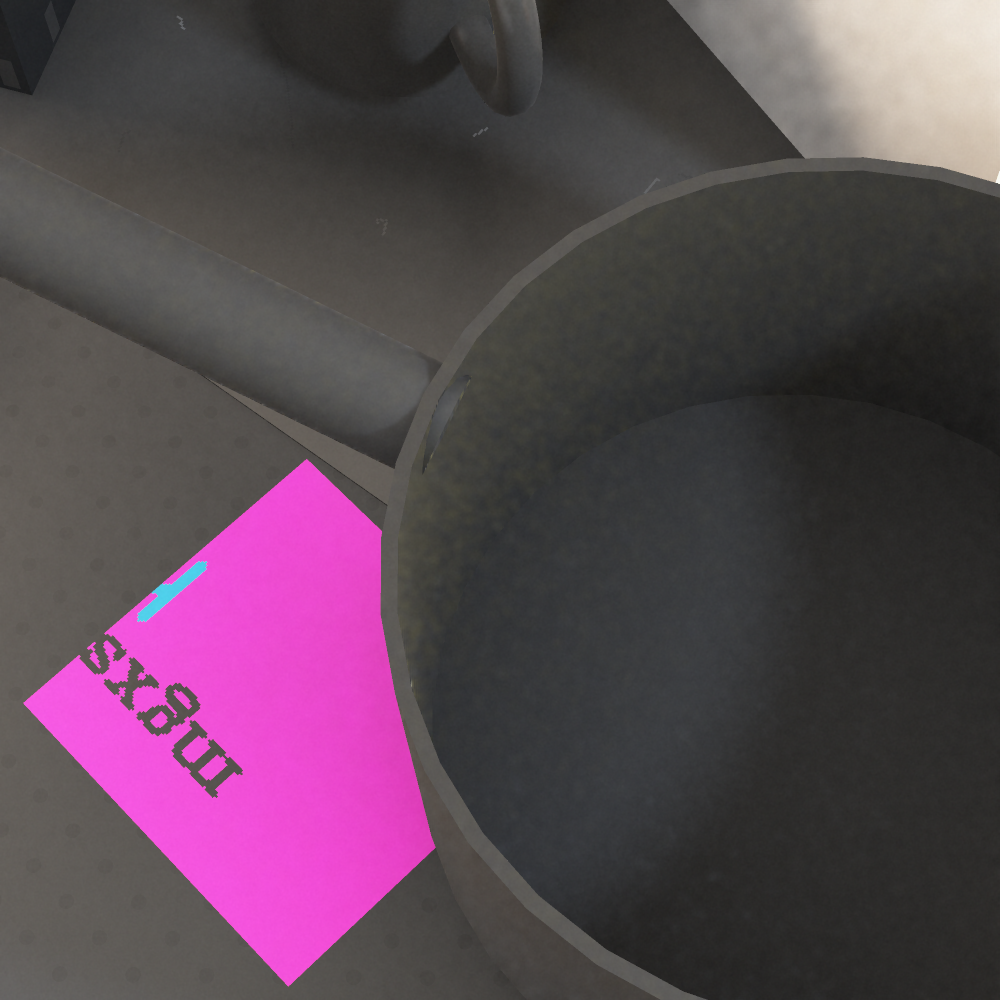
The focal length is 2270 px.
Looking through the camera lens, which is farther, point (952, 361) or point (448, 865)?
point (952, 361)

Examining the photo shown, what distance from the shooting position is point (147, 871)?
1.570 feet

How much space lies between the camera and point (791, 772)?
1.576 ft

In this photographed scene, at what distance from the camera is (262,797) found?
0.485 meters

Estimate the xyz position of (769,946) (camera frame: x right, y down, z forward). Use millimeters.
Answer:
(55, 92, 466)

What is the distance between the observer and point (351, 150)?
549 millimetres

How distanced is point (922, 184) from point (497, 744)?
0.483 feet

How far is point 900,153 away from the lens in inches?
19.78

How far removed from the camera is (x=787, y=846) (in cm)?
47.4

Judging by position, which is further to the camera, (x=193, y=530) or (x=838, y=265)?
(x=193, y=530)

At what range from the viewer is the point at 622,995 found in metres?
0.385

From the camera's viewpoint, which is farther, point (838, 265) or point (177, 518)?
point (177, 518)

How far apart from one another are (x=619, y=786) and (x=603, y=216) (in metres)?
0.125

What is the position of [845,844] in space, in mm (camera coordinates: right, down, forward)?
(72, 72, 474)

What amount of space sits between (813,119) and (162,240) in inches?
7.09

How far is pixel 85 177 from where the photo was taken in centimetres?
54.7

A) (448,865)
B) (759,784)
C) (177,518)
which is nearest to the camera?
(448,865)

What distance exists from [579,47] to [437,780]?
238 millimetres

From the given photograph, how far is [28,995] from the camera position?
468 mm

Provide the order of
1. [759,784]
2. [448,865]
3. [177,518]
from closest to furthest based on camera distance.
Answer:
[448,865], [759,784], [177,518]

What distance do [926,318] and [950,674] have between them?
0.253ft

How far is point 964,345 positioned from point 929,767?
9.0 cm

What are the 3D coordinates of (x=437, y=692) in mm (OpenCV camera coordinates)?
(-13, 41, 489)
